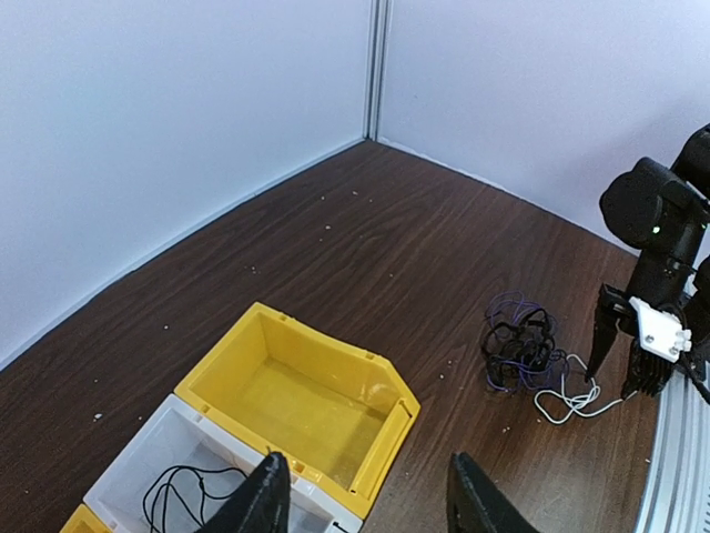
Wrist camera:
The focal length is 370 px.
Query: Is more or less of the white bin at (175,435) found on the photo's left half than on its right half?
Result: more
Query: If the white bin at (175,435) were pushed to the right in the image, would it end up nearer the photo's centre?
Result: yes
